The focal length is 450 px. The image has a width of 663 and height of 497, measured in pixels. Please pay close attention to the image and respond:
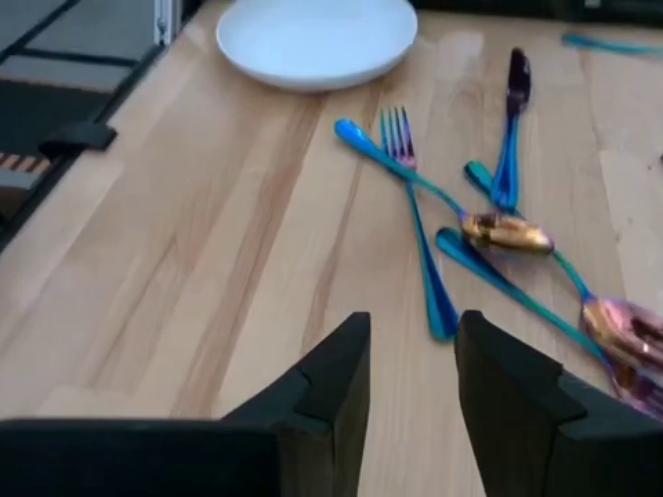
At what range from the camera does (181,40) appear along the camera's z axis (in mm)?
493

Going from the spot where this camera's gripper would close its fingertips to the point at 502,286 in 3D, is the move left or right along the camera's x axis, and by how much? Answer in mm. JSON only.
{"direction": "right", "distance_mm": 89}

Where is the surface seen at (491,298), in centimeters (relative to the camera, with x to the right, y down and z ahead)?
(10.1, 3.2, 27.6)

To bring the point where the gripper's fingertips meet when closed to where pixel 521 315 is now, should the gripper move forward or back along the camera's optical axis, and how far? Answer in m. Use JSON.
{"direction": "forward", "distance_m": 0.159}

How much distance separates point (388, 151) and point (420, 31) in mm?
196

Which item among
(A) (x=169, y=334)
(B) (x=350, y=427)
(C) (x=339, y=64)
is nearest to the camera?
(B) (x=350, y=427)

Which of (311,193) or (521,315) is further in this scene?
(311,193)

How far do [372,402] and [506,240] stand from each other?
133 millimetres

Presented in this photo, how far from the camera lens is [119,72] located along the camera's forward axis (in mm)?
2083

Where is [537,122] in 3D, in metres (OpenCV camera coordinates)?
(0.179, -0.109, 0.372)

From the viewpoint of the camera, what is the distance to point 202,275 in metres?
0.31

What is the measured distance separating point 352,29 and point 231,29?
122 millimetres

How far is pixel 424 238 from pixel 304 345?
0.11 meters

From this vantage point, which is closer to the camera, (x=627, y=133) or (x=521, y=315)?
(x=521, y=315)

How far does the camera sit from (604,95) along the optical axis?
1.273 feet

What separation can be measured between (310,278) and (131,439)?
0.856ft

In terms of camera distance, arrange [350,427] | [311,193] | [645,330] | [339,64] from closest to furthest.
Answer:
[350,427], [645,330], [311,193], [339,64]

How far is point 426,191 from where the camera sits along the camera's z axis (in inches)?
13.19

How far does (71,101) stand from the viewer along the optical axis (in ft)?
6.45

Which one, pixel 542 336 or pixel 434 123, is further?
pixel 434 123

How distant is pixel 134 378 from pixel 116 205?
0.15 metres

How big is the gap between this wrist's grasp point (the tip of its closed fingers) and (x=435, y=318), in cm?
16.9

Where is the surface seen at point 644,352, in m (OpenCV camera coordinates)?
(0.172, 0.057, 0.230)

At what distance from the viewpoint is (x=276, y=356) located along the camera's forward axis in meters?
0.27

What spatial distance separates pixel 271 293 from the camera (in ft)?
0.96

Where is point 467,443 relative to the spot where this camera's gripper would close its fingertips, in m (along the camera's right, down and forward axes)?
(0.050, 0.083, 0.119)

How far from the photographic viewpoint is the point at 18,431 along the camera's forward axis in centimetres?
3.7
